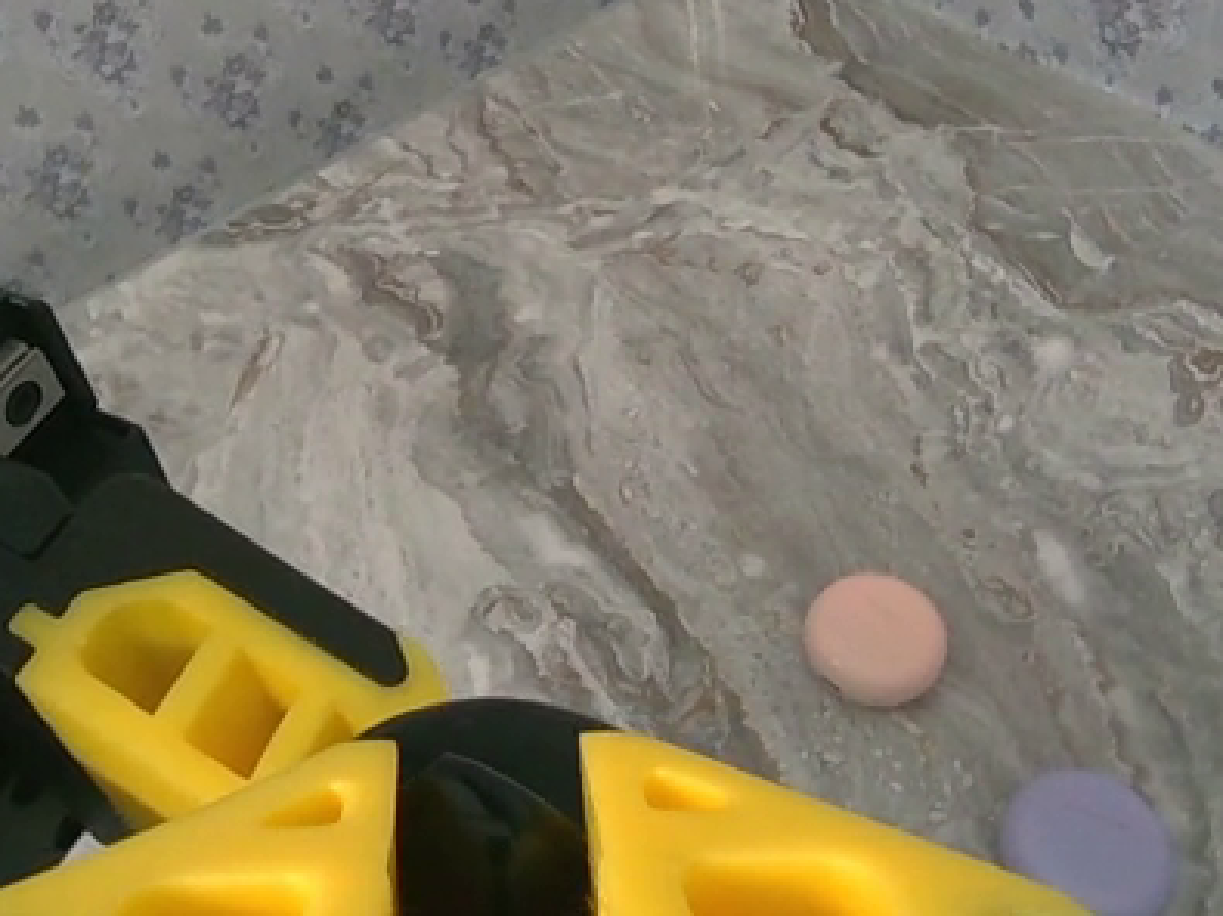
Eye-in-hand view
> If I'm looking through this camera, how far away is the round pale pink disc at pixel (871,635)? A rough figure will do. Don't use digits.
forty-three centimetres
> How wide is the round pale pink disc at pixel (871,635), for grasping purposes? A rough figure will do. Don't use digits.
five centimetres
